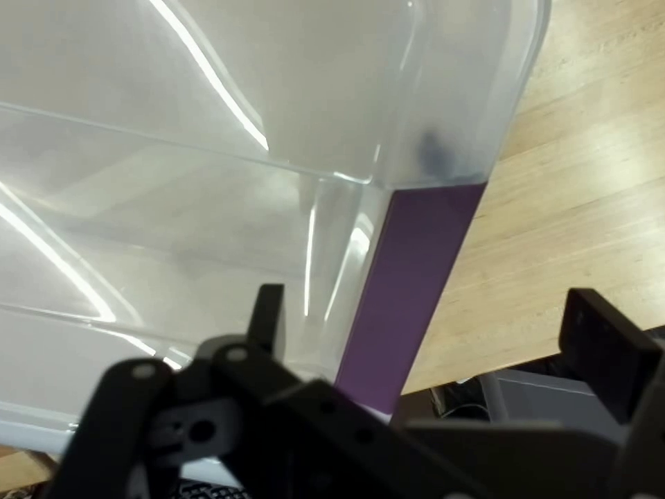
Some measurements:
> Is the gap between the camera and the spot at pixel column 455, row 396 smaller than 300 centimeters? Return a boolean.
True
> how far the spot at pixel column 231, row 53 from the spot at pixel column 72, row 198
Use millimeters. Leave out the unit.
162
